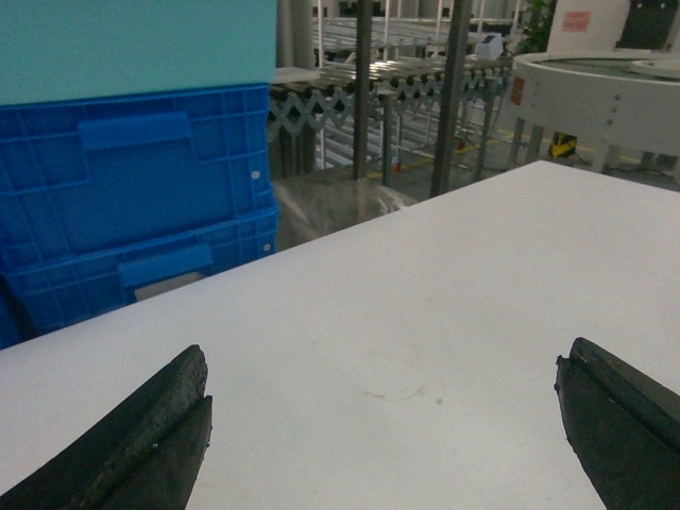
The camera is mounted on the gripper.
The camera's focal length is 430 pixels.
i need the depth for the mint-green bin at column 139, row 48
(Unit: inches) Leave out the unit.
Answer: 16.0
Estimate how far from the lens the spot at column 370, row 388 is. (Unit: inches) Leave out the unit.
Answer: 14.4
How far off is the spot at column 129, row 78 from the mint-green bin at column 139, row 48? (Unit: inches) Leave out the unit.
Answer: 1.2
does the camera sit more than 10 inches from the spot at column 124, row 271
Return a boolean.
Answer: true
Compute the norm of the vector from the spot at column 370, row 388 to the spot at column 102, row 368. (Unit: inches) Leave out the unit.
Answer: 9.5
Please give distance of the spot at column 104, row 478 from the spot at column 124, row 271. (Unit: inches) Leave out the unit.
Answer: 18.6
